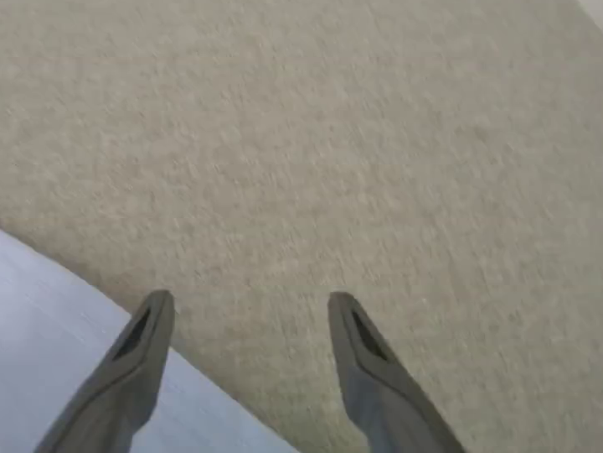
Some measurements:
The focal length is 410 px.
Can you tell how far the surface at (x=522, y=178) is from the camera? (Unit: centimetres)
20.3 cm
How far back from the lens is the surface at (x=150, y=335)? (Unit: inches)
3.4 in
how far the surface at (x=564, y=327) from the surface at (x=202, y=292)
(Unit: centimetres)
14.1 cm
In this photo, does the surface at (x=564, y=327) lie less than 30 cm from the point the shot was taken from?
yes
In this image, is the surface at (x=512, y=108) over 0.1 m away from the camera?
yes
